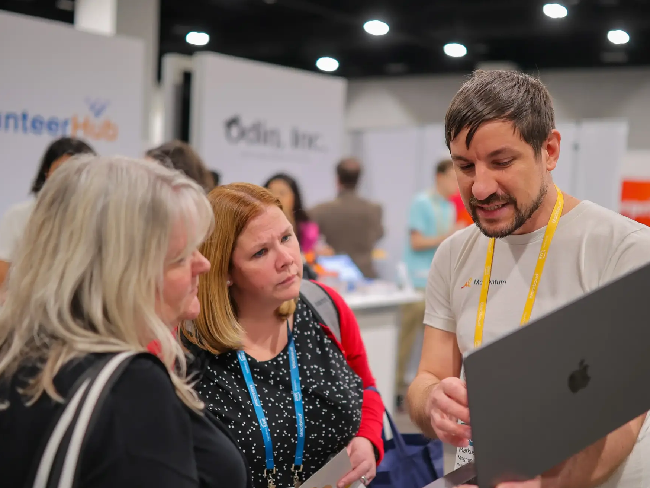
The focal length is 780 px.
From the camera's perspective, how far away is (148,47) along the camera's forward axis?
7.34 m

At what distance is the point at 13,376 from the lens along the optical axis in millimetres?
1001

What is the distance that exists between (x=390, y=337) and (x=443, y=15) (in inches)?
242

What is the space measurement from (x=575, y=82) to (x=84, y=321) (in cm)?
1258

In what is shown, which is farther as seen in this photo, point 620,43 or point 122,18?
point 620,43

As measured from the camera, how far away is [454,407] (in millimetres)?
1180

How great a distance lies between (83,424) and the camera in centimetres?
91

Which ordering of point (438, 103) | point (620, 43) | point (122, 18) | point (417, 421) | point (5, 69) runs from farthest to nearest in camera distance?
1. point (438, 103)
2. point (620, 43)
3. point (122, 18)
4. point (5, 69)
5. point (417, 421)

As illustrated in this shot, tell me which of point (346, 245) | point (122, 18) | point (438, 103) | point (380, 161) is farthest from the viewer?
point (438, 103)

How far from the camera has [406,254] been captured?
6.45 m

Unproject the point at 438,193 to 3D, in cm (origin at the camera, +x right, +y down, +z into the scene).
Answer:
(89, -39, 609)

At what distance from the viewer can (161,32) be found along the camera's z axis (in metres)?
12.8

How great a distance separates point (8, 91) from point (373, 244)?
9.19 ft

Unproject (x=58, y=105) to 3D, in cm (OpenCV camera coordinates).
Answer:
(-174, -90, 521)

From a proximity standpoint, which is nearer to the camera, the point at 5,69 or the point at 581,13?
the point at 5,69

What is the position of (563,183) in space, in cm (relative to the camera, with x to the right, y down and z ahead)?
(254, -64, 825)

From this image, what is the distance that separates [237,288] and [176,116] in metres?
4.61

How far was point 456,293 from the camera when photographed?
144 cm

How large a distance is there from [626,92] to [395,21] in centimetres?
423

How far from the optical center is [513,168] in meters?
1.28

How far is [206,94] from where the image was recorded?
5.93 m

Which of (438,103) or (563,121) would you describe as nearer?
(563,121)

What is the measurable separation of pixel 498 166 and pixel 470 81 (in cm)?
16
